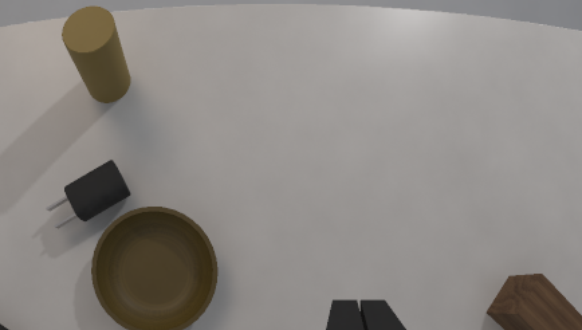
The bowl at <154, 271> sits 29 centimetres from the camera.
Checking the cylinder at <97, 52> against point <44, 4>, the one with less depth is the cylinder at <97, 52>.
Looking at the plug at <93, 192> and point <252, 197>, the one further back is point <252, 197>.
